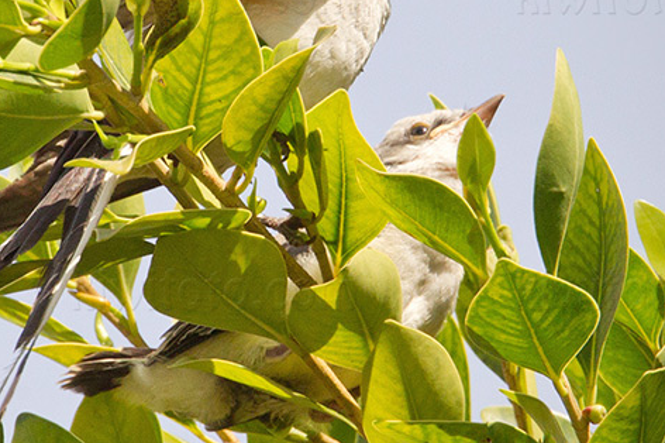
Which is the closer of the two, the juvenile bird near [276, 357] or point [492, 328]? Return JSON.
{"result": "point [492, 328]"}
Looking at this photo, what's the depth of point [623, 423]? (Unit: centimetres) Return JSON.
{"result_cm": 27.3}
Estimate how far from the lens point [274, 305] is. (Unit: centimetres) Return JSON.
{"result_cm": 29.7}
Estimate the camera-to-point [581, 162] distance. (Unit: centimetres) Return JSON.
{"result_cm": 28.8}
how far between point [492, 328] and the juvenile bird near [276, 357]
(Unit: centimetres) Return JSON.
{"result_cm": 11.0}
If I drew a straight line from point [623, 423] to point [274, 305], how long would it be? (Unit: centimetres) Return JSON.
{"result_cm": 6.2}
